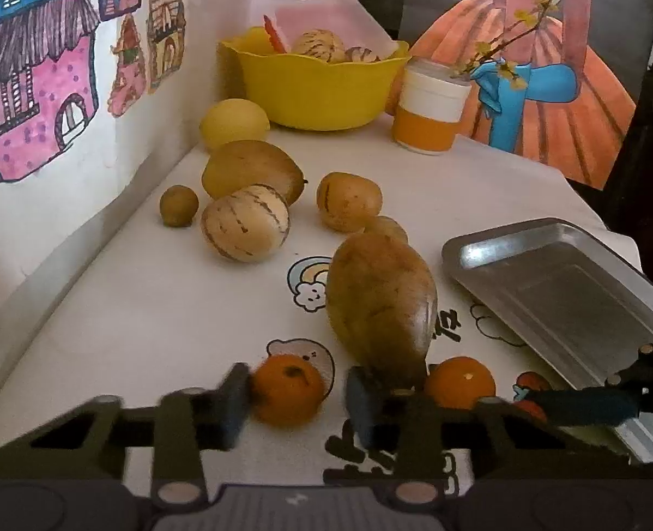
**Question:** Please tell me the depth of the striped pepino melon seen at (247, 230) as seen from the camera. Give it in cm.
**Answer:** The depth is 21.1 cm.

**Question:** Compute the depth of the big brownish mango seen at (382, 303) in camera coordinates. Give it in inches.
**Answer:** Close to 6.5 in.

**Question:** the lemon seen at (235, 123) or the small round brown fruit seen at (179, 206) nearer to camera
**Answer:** The small round brown fruit.

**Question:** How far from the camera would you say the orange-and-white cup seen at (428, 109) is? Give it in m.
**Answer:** It's about 0.425 m away.

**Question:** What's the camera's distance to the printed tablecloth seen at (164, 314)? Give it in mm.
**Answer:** Looks like 191 mm.

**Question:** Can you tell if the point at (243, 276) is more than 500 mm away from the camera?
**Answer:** nope

